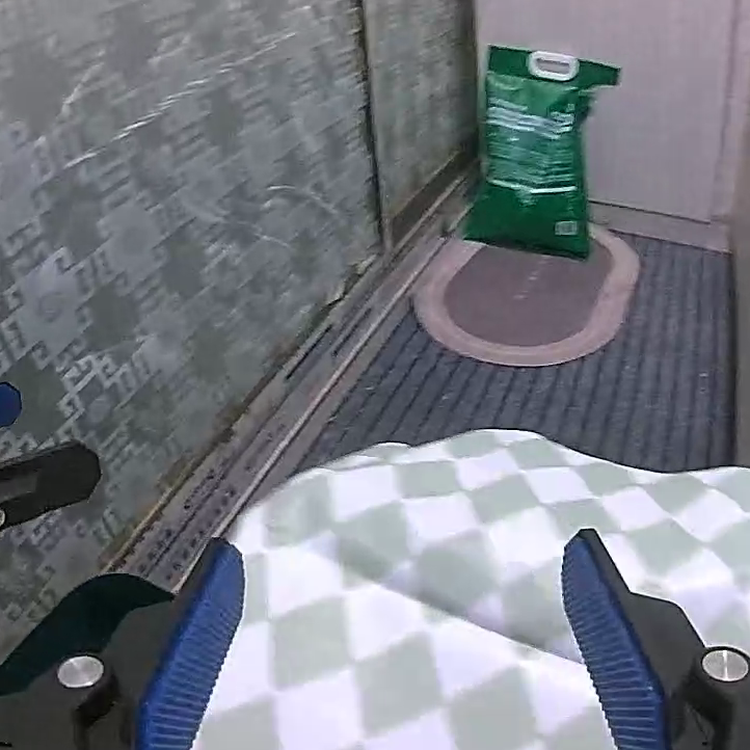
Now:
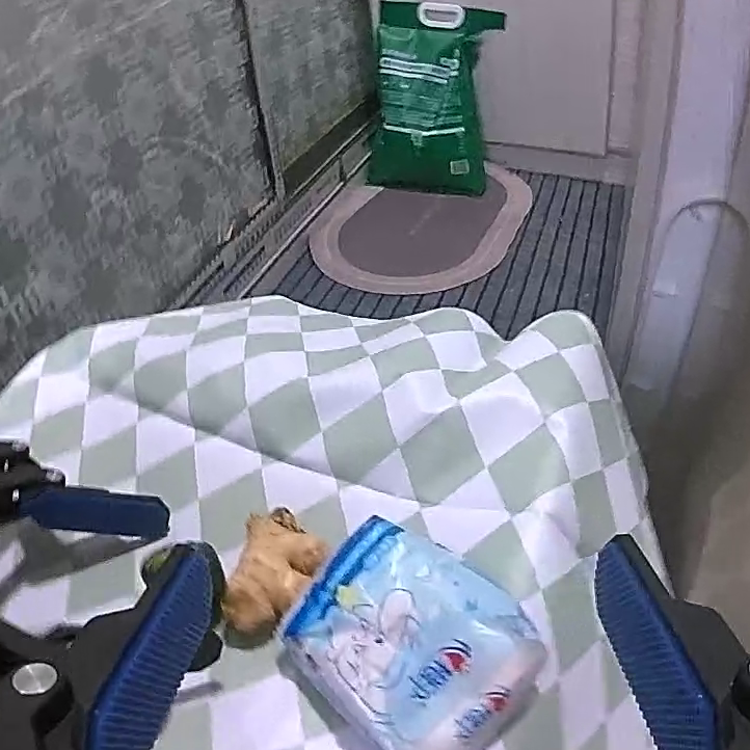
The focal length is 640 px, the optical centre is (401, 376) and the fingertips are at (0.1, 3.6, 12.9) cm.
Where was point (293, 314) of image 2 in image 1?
[563, 464]
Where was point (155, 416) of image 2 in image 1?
[453, 620]
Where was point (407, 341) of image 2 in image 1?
[732, 522]
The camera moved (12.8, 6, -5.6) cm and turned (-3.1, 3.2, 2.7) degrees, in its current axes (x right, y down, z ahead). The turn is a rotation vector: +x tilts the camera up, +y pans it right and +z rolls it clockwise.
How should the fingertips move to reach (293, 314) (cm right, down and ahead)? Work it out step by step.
In image 1: (563, 464)
Lens distortion: small
With the camera's turn undone = (563, 464) rotated by (3.1, -3.2, -2.7) degrees = (528, 421)
Disparity in x = 528 - 293 = 235 px
Pixels from centre = 528 - 401 = 127 px
Depth = (focal length * move right - pixels from centre * move ahead) / disparity = (640 * 12.8 - 127 * (-5.6)) / 235 = (8192 - (-711.2)) / 235 = 8903.2 / 235 = 37.9 cm
Right of the camera = (x - centre x) * depth / focal length = (293 - 401) * 37.9 / 640 = -6.4 cm
Down from the camera = (y - centre y) * depth / focal length = (314 - 376) * 37.9 / 640 = -3.7 cm
Offset = (right, down, depth) - fingertips = (-6.4, -3.7, 37.9) - (0.1, 3.6, 12.9) = (-6.5, -7.3, 25.0) cm
If I closed now, would that point be between the fingertips? no
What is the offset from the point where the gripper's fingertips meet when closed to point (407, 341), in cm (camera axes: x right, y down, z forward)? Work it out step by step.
In image 1: (732, 522)
Lens distortion: too large to triangulate
Estimated depth ≈ 30.7 cm
Right of the camera = (x - centre x) * depth / focal length = (407 - 401) * 30.7 / 640 = 0.3 cm
Down from the camera = (y - centre y) * depth / focal length = (341 - 376) * 30.7 / 640 = -1.7 cm
Offset = (right, down, depth) - fingertips = (0.3, -1.7, 30.7) - (0.1, 3.6, 12.9) = (0.2, -5.3, 17.8) cm
If I closed now, would that point be between the fingertips? no
